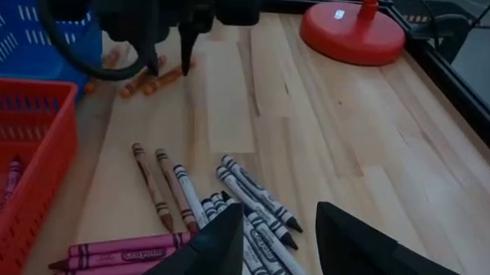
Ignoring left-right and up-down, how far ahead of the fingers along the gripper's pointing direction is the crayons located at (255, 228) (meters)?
0.107
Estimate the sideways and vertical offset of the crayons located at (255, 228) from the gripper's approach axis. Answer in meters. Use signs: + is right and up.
-0.007, -0.072
